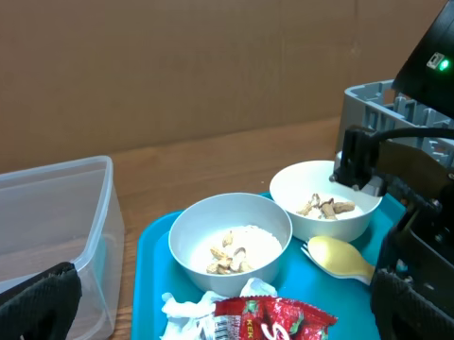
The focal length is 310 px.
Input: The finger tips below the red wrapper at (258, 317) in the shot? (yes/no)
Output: No.
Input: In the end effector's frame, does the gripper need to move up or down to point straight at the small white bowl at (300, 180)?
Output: Down.
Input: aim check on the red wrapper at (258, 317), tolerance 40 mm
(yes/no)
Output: No.
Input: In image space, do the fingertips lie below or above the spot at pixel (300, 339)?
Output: Above.
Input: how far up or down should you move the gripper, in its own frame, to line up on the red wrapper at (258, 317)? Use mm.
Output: 96 mm down.
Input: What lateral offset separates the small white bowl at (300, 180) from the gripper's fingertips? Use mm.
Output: 93 mm right.
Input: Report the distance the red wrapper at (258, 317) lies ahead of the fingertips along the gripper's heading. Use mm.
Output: 62 mm.
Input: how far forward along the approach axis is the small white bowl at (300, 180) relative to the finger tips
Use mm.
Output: 273 mm.
